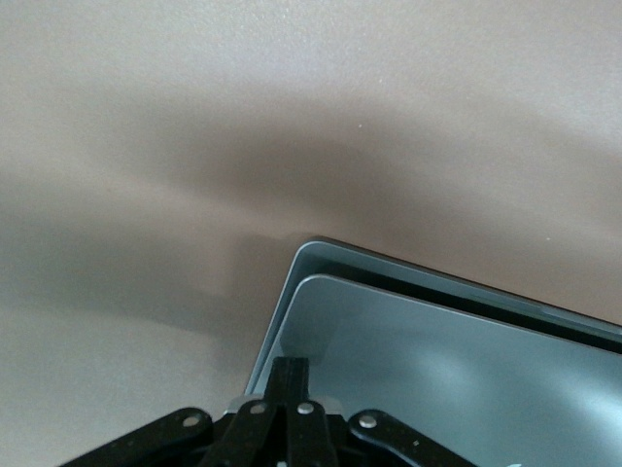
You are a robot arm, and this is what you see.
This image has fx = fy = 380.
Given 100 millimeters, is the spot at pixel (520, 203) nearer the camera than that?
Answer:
No
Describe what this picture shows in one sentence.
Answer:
A black gripper is at the bottom of the view, in front of a grey-blue object with a rounded corner and a raised rim, which rests on a plain beige surface.
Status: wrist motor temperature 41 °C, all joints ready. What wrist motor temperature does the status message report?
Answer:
The status message reports a wrist motor temperature of 41 °C.
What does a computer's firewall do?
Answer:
A firewall monitors network traffic and blocks connections that its rules do not allow.
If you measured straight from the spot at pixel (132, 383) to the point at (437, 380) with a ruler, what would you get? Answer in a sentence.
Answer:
The real-world distance between the spot at pixel (132, 383) and the point at (437, 380) is approximately 163 millimeters.
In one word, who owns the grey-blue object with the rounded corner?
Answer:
Unknown
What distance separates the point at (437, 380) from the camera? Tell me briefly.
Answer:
The point at (437, 380) sits 202 millimeters from the camera.
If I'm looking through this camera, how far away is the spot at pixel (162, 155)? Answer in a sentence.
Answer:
The photo places the spot at pixel (162, 155) at a depth of 150 millimeters.
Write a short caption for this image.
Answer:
A black gripper reaches toward the rounded corner of a grey-blue object on a pale surface.
